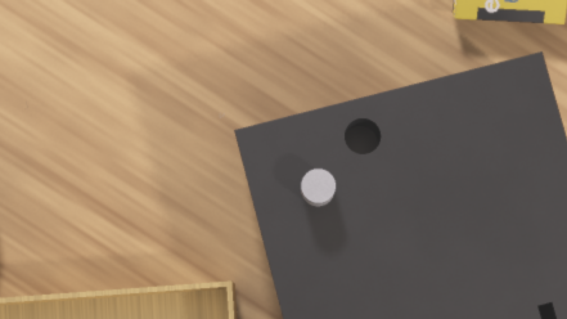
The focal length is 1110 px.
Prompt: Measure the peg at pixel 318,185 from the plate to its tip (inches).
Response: 0.5

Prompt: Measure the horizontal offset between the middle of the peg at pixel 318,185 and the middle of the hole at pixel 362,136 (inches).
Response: 1.1

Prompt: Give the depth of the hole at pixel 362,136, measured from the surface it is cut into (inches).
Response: 0.7

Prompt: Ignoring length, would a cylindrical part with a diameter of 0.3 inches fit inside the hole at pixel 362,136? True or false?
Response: True

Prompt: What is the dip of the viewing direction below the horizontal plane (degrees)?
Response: 81

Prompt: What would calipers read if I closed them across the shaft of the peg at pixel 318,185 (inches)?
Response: 0.5

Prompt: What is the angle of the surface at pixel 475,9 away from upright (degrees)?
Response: 60

